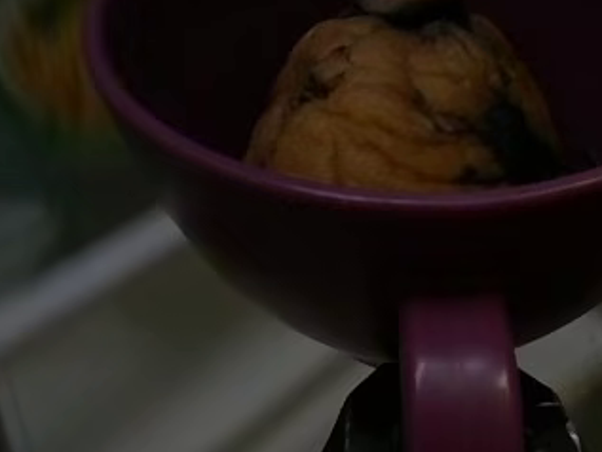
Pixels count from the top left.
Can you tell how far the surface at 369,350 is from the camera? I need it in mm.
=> It's about 112 mm away.
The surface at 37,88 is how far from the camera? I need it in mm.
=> The surface at 37,88 sits about 196 mm away.
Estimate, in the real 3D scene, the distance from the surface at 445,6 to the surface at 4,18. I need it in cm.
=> Around 9.9 cm, point to point.
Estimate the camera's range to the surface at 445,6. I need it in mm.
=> Maybe 143 mm.
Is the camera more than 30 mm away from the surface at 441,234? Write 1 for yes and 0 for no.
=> 1
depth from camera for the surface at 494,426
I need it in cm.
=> It's 7.2 cm away.
